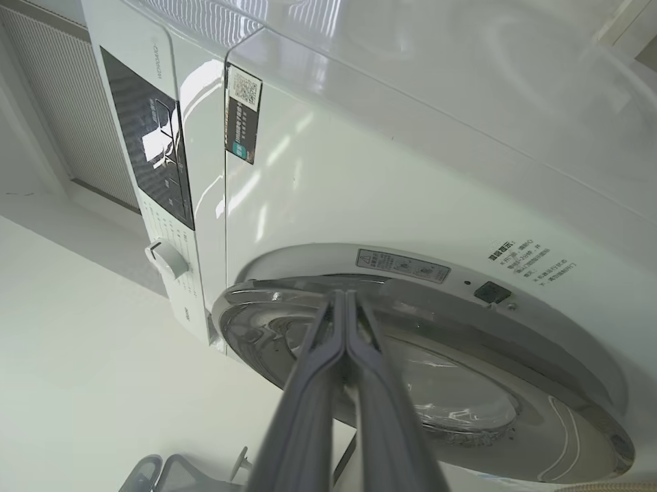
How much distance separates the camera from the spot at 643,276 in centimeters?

19.5cm

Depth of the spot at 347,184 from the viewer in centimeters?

23.2cm

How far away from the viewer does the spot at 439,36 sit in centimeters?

29.4cm

